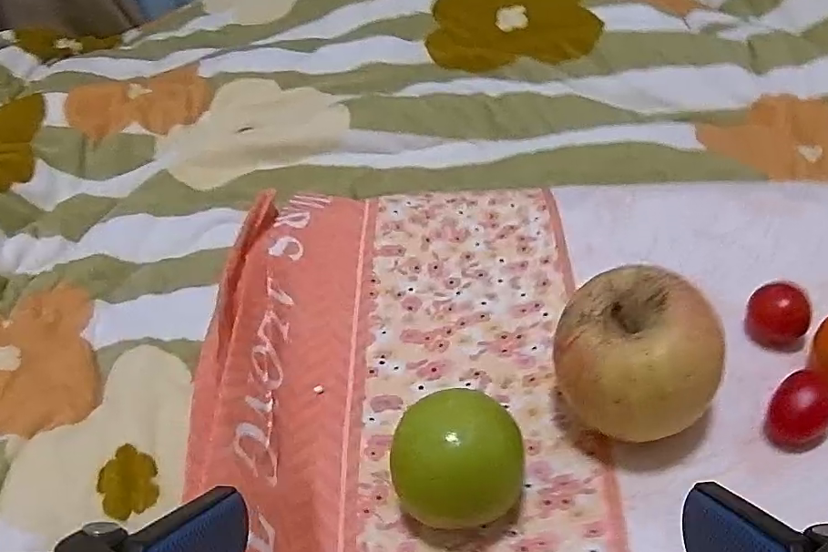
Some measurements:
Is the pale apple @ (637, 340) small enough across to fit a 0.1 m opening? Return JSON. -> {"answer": true}
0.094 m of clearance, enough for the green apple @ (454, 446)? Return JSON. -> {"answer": true}
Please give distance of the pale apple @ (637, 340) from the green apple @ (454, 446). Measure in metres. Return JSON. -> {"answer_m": 0.079}
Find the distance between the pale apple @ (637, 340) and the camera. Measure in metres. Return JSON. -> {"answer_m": 0.253}
